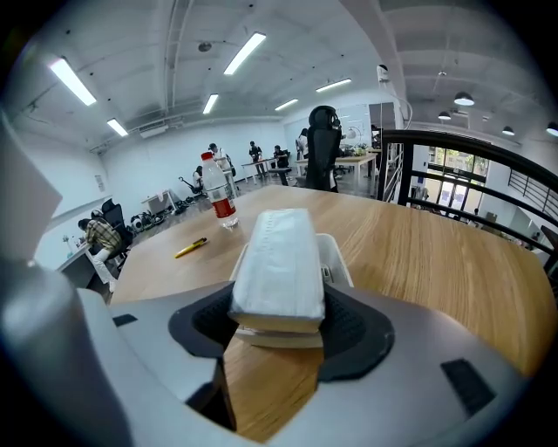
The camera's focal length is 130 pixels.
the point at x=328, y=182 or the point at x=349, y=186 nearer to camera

point at x=328, y=182

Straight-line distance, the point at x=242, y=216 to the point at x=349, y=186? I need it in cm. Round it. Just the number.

309

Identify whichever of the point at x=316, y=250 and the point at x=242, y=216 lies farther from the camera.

point at x=242, y=216

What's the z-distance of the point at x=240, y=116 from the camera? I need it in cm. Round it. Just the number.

436

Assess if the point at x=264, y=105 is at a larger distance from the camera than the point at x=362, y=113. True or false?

true

